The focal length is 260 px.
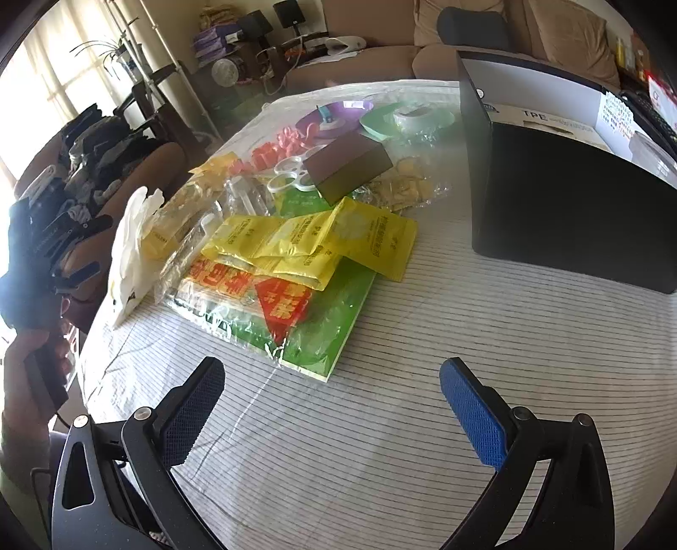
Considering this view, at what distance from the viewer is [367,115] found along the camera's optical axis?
0.35 metres

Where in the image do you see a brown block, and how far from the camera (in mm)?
(347, 165), 204 mm

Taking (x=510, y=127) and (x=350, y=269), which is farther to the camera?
(x=350, y=269)

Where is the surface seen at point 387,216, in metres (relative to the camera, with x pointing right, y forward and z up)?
(0.046, 0.211, 0.053)

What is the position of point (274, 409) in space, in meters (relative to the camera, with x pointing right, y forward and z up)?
(-0.043, 0.172, -0.095)

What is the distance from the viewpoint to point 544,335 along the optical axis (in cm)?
14.1

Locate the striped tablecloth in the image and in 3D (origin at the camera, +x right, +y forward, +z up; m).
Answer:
[381, 381], at (0.033, 0.165, -0.068)

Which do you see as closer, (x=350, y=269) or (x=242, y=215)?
(x=350, y=269)

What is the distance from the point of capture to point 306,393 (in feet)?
0.57

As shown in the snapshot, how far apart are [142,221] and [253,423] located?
0.33m

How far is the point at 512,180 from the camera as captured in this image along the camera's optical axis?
12.4cm

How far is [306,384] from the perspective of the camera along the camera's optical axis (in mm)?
177

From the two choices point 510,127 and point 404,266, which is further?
point 404,266

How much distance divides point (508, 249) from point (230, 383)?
0.821ft

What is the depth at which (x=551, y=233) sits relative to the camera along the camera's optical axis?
0.14 metres

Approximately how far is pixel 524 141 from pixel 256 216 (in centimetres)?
25.0

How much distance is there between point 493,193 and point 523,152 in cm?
3.7

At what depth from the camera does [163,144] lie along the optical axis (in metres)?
0.78

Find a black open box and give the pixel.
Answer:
[567,212]

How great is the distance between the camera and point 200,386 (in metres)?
0.08

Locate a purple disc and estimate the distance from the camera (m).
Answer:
(334, 114), 0.412 m
